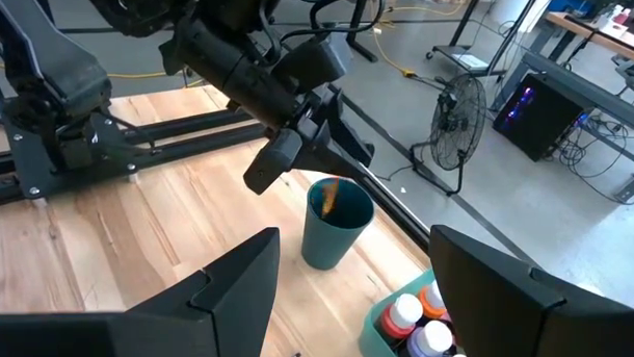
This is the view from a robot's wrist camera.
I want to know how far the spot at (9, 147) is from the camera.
44.1 cm
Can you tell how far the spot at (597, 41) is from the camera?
216.5 cm
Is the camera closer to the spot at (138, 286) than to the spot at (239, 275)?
Nope
